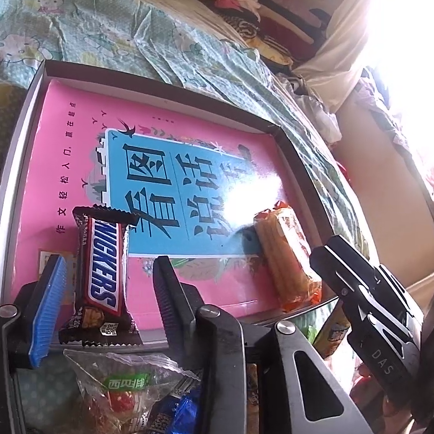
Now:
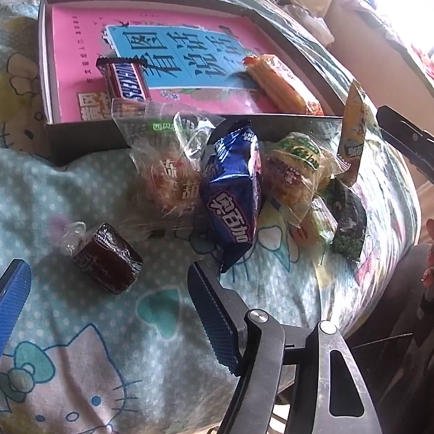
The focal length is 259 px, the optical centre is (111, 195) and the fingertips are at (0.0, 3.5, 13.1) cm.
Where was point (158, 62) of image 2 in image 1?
[153, 208]
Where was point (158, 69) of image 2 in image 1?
[151, 221]
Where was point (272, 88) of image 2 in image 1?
[277, 260]
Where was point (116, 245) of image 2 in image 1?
out of view
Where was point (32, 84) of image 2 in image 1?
out of view
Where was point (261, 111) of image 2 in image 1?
[256, 296]
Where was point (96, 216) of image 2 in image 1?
[30, 422]
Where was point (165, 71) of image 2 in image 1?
[159, 225]
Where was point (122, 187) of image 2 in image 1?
[65, 395]
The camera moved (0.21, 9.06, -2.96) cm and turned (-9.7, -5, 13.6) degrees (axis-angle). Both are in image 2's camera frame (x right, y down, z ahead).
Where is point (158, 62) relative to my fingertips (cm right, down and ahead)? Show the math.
Same point in image 1: (153, 208)
Lens distortion: too large to triangulate
Depth by eye ≈ 21.2 cm
Right of the camera ≈ 4.2 cm
Down from the camera ≈ -12.2 cm
Offset = (right, down, depth) - fingertips = (4.2, -12.2, 21.2) - (0.0, 3.5, 13.1) = (4.2, -15.7, 8.1) cm
If I closed now, would that point be between the fingertips? no
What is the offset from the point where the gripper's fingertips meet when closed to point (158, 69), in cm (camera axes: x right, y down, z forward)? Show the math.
Same point in image 1: (151, 221)
Lens distortion: too large to triangulate
Depth by eye ≈ 20.6 cm
Right of the camera ≈ 4.1 cm
Down from the camera ≈ -11.1 cm
Offset = (right, down, depth) - fingertips = (4.1, -11.1, 20.6) - (0.0, 3.5, 13.1) = (4.1, -14.6, 7.5) cm
If I closed now, would that point be between the fingertips? no
